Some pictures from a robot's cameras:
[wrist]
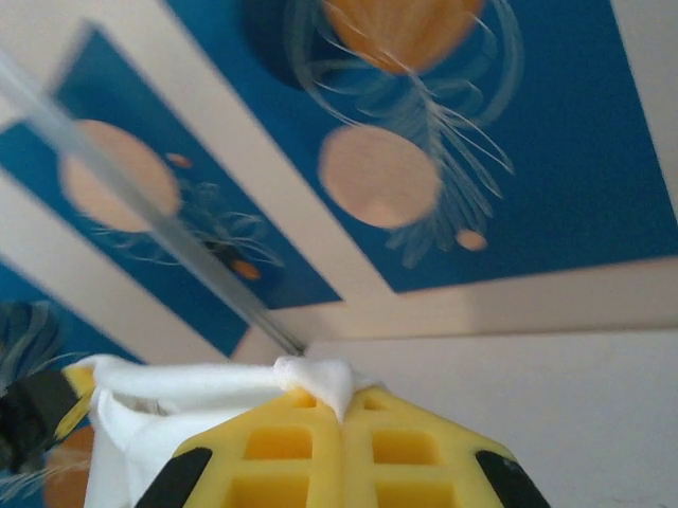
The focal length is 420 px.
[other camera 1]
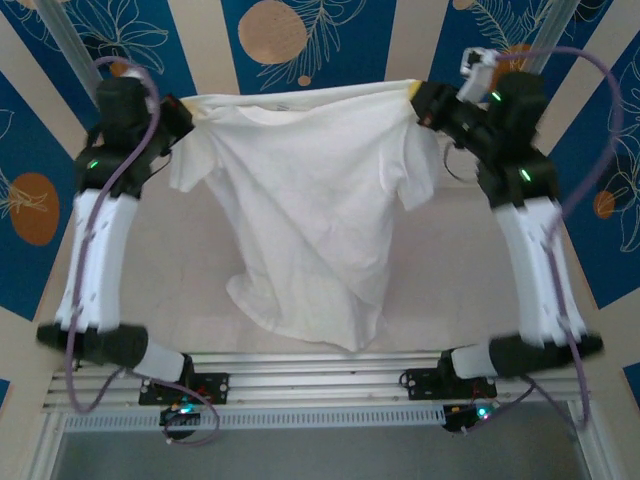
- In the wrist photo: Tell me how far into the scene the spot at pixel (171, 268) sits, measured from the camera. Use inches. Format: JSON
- {"value_in": 35}
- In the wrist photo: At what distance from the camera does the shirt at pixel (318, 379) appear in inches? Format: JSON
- {"value_in": 3}
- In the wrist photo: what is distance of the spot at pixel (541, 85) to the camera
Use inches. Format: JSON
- {"value_in": 16}
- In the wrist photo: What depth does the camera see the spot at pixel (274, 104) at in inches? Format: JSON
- {"value_in": 22}
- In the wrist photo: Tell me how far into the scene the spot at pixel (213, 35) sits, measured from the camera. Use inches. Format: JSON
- {"value_in": 20}
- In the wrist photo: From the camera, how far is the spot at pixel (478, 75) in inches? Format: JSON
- {"value_in": 17}
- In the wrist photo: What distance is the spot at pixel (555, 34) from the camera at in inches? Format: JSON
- {"value_in": 15}
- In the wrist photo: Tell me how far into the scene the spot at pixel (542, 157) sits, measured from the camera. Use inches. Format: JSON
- {"value_in": 18}
